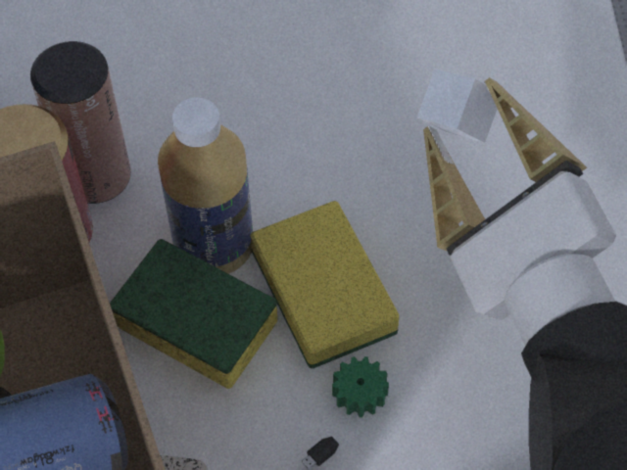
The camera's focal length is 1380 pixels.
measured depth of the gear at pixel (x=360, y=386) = 94.1 centimeters
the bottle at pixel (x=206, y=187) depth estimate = 90.8 centimeters
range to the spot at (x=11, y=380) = 95.9 centimeters
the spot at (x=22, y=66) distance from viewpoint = 110.7 centimeters
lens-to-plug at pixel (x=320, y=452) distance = 92.7 centimeters
